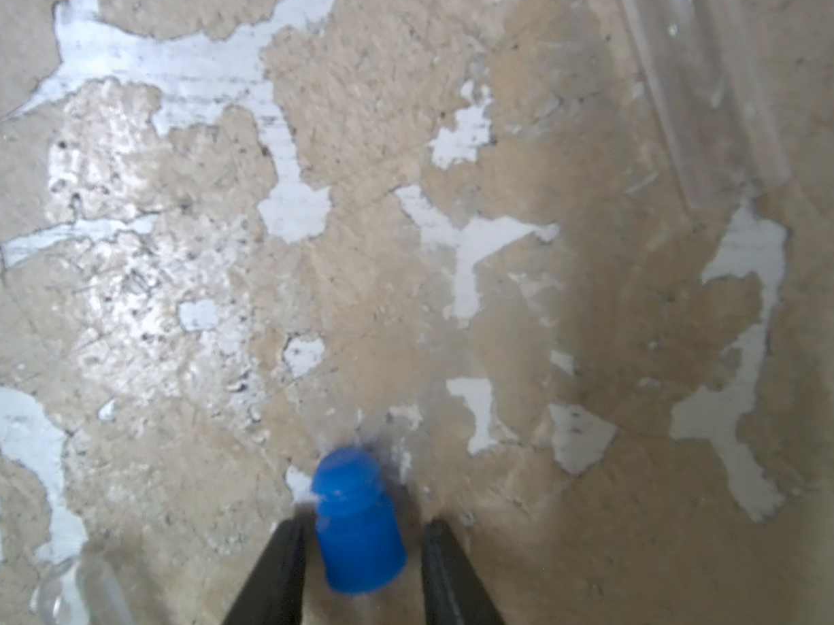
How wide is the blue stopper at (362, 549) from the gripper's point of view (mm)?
15 millimetres

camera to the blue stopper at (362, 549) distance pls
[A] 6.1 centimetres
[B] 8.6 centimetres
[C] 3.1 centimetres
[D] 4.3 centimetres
B

